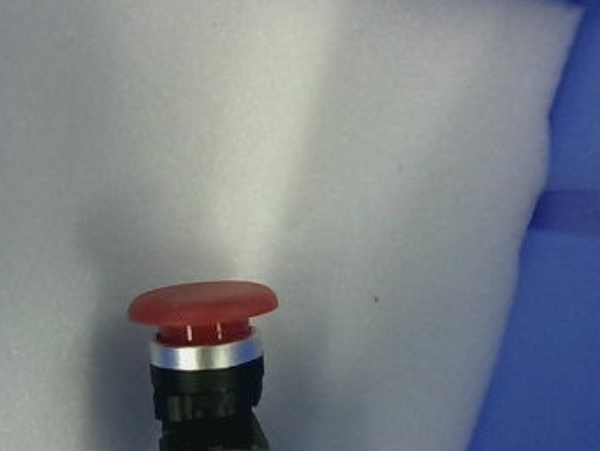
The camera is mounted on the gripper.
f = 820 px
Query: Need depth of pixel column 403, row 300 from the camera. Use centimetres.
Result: About 25 centimetres.
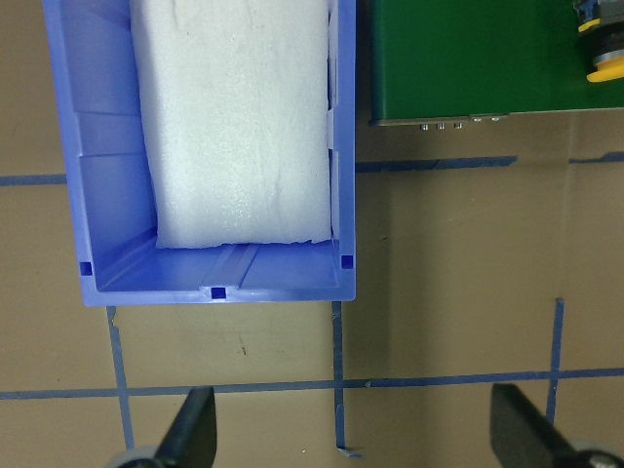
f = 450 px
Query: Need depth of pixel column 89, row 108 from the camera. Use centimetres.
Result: About 33 centimetres.
